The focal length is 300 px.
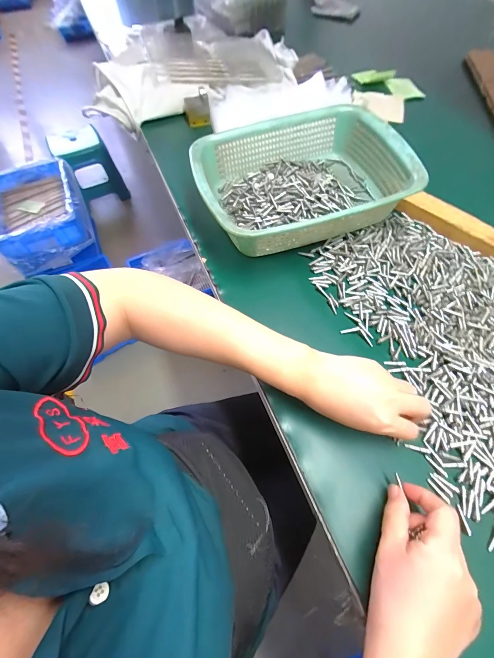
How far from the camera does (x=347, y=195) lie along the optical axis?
0.46 m

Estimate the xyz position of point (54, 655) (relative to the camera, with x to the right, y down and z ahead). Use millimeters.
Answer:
(-80, 136, 124)

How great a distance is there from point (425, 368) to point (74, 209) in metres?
1.16

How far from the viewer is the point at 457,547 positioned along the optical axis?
22.3 cm

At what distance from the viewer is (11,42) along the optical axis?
1827 millimetres

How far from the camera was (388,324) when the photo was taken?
38.3 centimetres

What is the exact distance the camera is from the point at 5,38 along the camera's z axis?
1.80 m

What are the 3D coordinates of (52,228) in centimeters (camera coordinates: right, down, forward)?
(-67.3, -34.7, 103.4)

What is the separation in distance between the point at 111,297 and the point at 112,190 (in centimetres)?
143.1

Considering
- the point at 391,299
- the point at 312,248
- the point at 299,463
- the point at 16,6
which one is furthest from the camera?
the point at 16,6

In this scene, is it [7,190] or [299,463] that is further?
[7,190]

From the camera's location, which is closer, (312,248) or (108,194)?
(312,248)

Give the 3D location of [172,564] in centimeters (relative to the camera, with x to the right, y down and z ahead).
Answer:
(-4.7, 15.0, 19.0)

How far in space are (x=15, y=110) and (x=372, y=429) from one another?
243.5 centimetres

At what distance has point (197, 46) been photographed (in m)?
0.65

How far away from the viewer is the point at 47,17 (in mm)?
1729

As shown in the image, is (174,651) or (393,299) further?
(393,299)

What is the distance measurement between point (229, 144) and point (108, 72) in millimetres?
337

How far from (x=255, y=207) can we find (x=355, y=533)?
16.52 inches

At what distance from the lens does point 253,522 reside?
0.35 metres

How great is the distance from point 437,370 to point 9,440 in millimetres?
403

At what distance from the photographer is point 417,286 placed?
40.9 centimetres

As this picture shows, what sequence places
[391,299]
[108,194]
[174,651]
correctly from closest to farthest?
[174,651] → [391,299] → [108,194]
